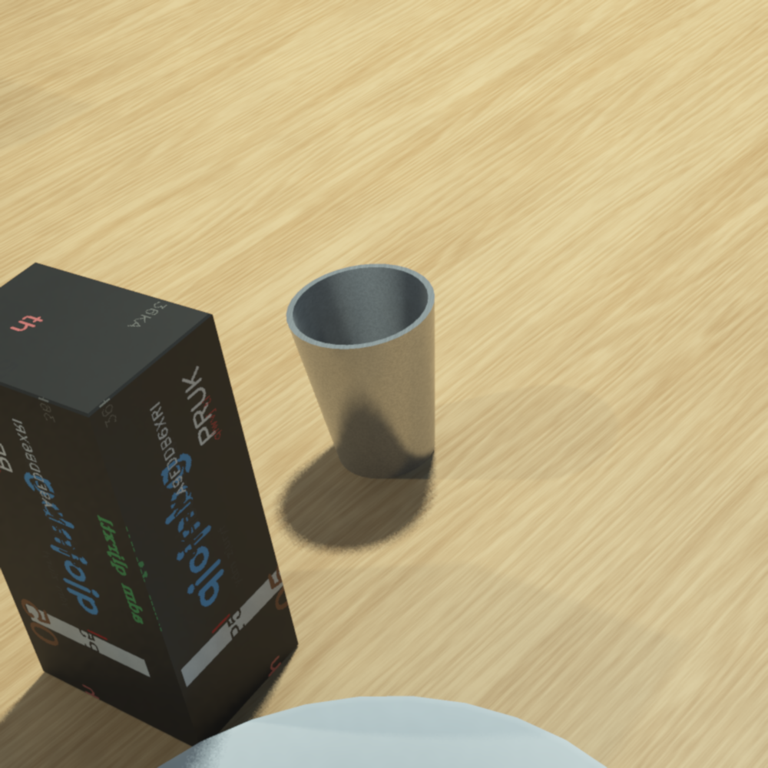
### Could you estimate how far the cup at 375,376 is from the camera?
65.4 centimetres

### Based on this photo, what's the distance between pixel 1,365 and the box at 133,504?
6.7 centimetres

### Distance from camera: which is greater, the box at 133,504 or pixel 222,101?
pixel 222,101

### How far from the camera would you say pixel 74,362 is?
50.6 centimetres

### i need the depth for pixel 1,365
51.0 centimetres

